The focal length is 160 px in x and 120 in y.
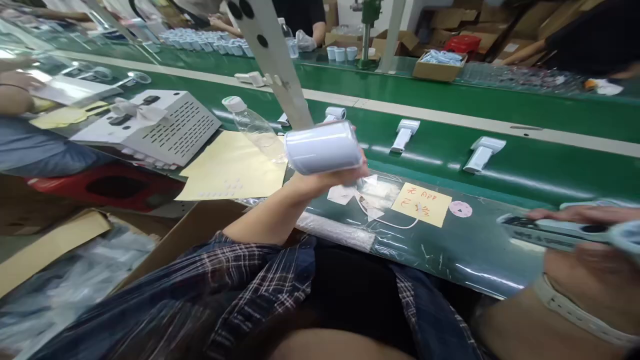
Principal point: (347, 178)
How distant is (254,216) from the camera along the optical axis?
9.13 inches

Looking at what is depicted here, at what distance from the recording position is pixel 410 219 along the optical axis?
0.364 meters

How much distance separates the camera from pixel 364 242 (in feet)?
1.103

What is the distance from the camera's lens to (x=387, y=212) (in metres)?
0.373

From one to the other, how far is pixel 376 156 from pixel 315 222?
29.6 cm

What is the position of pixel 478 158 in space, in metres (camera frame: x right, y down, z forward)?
(0.361, -0.073, 0.430)

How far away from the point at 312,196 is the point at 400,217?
0.851 feet

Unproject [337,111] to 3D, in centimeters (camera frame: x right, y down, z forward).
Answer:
(-3.6, -30.5, 53.7)

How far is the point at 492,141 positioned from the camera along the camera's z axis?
443 mm

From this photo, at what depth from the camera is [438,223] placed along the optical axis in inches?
14.04

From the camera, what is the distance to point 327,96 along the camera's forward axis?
0.609 metres

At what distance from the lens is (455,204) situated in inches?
15.09

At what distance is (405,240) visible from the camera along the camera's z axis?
1.119 ft

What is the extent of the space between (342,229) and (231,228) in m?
0.207

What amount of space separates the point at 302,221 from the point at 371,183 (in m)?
0.213

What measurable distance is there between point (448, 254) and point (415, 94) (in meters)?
1.163

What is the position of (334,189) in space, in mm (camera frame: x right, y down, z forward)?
(-34, 39, 406)
